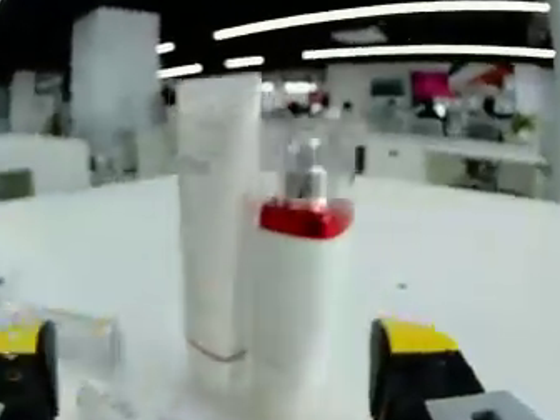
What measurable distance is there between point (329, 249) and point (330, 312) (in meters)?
0.03

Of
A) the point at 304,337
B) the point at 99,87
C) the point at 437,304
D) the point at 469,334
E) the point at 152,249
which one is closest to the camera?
the point at 304,337

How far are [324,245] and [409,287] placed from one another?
0.26 m

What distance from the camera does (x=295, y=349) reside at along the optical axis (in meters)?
0.16

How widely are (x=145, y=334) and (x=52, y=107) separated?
4.85m

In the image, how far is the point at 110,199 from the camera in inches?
26.89

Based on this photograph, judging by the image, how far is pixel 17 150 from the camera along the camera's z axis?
165.2 centimetres

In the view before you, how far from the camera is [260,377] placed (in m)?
0.17

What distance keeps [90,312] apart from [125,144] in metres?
3.82

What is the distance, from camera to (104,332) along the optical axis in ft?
0.67

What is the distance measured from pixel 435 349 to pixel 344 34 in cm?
488.8

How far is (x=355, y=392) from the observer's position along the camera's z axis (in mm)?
209

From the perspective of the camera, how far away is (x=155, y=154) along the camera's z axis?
364.7cm

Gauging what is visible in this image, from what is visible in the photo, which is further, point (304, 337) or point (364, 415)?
point (364, 415)

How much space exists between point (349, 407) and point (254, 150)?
0.17 meters

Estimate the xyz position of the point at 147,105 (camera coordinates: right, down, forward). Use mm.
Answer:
(-1594, -1263, 3952)

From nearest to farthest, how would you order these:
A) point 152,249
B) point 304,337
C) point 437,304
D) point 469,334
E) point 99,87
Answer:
point 304,337
point 469,334
point 437,304
point 152,249
point 99,87

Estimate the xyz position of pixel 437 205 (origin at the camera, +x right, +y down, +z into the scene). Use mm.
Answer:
(350, -2, 730)

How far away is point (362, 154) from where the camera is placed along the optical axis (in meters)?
2.38

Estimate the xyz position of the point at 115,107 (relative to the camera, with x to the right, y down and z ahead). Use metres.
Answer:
(-1.907, -1.194, 3.704)

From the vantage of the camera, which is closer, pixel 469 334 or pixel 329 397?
pixel 329 397

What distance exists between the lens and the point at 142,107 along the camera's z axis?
12.850 ft

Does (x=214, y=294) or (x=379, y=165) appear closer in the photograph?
(x=214, y=294)
